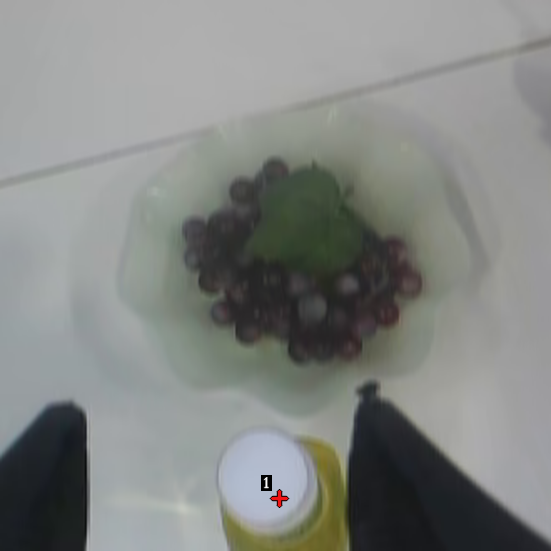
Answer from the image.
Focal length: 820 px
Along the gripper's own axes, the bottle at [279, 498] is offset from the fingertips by 2.8cm right, 14.0cm down and 17.0cm forward.
